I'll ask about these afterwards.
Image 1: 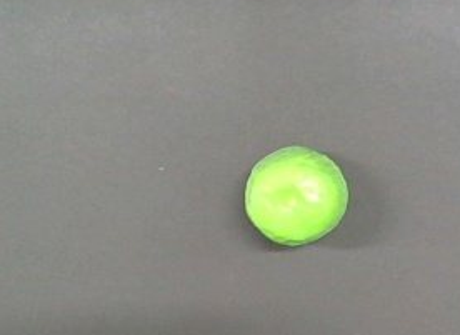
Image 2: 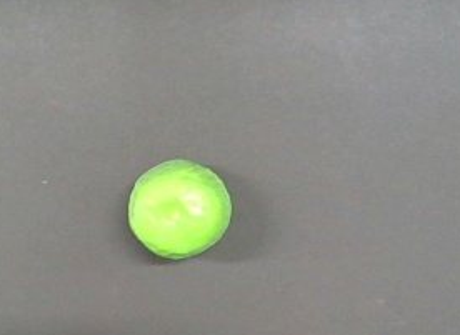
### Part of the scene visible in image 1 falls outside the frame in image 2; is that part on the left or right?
left

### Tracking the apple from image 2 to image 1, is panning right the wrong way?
no

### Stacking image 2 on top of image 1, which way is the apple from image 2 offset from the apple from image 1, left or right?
left

